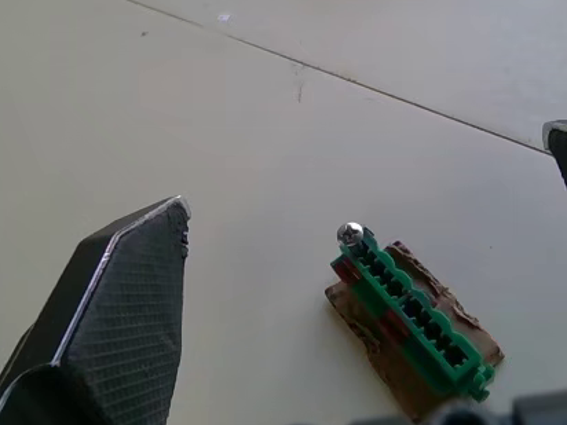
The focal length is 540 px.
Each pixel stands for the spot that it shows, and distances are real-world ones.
I'm wondering how far the point at column 266, row 377 is from the point at column 474, row 310.
From the point at column 474, row 310 to the point at column 266, row 377 it is 5.1 centimetres.
How far does the camera sit from the point at column 469, row 384?
Along the camera's viewing axis, the point at column 469, row 384 is 11.7 centimetres out.
Along the viewing direction, how far away is the point at column 397, row 96?
The camera sees the point at column 397, row 96 at a depth of 16.7 centimetres.
Please report the distance between the lens and the point at column 501, row 19.
From the lens, the point at column 501, row 19 is about 17.3 centimetres away.
Estimate the camera's range to the point at column 474, row 310.
From the viewpoint of this photo, the point at column 474, row 310 is 12.7 centimetres away.
please estimate depth for the point at column 152, row 369
From the lens, the point at column 152, row 369 is about 8.0 centimetres away.
From where this photo was taken, how far away is the point at column 270, row 51?
In camera coordinates, the point at column 270, row 51 has a depth of 18.9 centimetres.
